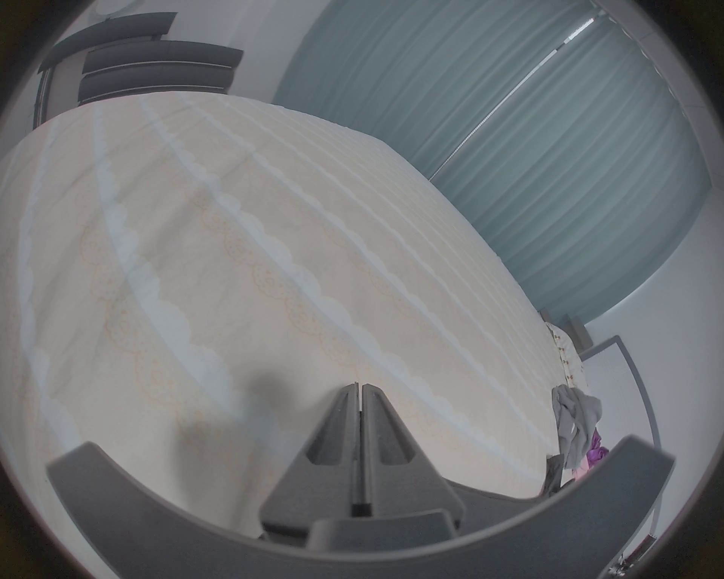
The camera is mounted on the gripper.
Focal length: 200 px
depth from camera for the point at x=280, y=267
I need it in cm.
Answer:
Depth: 12.1cm.
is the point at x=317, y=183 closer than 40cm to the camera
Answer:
Yes.
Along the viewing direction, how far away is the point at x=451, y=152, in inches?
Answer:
About 39.6in from the camera.
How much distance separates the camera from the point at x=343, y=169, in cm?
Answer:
It's 28.1cm away.
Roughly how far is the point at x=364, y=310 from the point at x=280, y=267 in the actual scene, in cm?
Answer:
Around 6.6cm, point to point.
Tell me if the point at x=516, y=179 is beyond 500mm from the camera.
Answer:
Yes.
